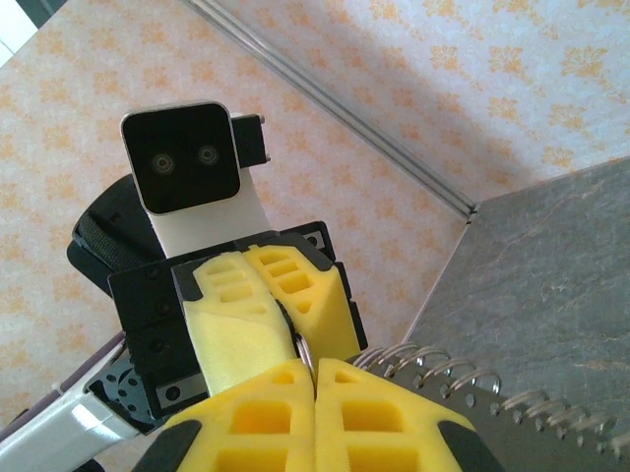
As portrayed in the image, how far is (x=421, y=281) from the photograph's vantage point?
0.884m

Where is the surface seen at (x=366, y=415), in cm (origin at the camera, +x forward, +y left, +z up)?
(7.2, -0.9, -3.4)

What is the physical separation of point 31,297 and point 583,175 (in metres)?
0.969

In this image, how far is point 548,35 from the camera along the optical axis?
473 mm

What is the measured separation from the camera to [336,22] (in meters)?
0.661

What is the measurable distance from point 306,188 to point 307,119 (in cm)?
15.6

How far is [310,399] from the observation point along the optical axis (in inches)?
2.78

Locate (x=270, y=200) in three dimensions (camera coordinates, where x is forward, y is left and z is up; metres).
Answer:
(0.816, 0.103, 0.069)

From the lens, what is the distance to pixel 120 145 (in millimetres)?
756

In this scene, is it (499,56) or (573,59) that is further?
(499,56)

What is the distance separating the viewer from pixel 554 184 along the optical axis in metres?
0.654

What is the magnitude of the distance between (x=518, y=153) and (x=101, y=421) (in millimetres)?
707

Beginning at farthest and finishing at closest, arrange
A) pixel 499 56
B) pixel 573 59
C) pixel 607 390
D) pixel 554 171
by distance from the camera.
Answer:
1. pixel 554 171
2. pixel 499 56
3. pixel 573 59
4. pixel 607 390

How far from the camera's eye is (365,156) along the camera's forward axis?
87.9cm

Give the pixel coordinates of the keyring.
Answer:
(302, 351)

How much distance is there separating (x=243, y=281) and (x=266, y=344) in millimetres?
30

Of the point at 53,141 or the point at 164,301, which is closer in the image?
the point at 164,301

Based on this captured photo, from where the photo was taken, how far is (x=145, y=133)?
0.147 m
